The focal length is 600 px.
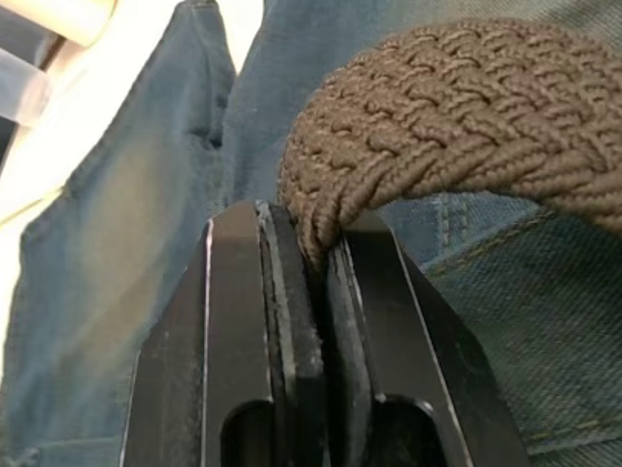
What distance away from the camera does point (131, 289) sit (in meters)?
0.317

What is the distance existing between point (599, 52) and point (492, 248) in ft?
0.203

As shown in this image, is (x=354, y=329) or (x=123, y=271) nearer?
(x=354, y=329)

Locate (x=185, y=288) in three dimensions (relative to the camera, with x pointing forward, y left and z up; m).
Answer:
(0.069, 0.015, -0.006)

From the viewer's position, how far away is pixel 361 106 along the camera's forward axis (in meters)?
0.075

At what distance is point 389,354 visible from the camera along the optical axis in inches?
2.44

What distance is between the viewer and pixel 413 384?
6.0 cm

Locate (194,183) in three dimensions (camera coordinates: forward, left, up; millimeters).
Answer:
(293, 58, 25)

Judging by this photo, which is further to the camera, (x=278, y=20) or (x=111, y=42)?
(x=111, y=42)

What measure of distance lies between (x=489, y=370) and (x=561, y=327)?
54mm

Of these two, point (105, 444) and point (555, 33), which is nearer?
point (555, 33)

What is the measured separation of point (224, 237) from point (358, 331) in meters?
0.020

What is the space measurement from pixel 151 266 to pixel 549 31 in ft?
0.869

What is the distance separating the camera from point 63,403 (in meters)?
0.325

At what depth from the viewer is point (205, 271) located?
6.9 cm

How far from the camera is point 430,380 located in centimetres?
6.1

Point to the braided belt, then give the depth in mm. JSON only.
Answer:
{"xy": [493, 123], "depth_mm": 68}

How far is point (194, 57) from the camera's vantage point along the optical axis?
1.136ft
